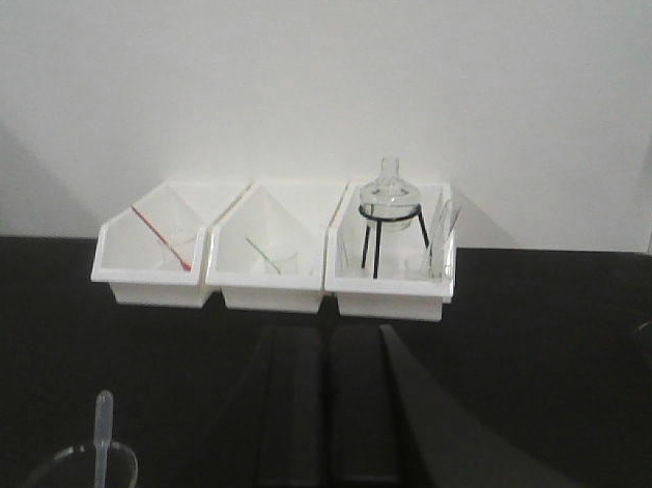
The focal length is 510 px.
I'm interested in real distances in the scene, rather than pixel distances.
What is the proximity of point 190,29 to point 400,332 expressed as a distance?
512mm

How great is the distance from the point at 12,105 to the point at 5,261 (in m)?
0.259

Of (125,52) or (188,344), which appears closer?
(188,344)

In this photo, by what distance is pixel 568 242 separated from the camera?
764 millimetres

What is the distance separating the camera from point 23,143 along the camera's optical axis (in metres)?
0.861

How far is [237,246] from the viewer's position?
2.322 ft

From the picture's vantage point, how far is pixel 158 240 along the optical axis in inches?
30.50

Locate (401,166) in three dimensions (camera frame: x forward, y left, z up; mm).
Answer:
(761, -113, 116)

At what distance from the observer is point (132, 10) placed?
730mm

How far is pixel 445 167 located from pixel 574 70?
0.204 meters

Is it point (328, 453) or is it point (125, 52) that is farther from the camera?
point (125, 52)

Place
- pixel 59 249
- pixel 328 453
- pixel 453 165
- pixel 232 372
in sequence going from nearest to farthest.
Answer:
pixel 328 453
pixel 232 372
pixel 453 165
pixel 59 249

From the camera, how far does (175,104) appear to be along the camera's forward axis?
0.782 m

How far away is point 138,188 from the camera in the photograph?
2.828 feet

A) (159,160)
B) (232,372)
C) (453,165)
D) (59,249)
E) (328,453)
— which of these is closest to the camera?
(328,453)

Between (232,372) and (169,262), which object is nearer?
(232,372)

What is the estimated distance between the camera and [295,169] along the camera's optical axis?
0.794 m

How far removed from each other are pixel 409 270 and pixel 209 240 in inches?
10.37

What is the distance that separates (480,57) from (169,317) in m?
0.534

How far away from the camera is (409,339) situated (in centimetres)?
60.3

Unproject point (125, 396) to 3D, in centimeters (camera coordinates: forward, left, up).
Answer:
(55.1, 21.1, -16.1)

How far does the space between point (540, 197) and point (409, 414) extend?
2.394 feet

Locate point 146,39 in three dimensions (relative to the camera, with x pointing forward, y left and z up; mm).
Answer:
(745, 262, 299)
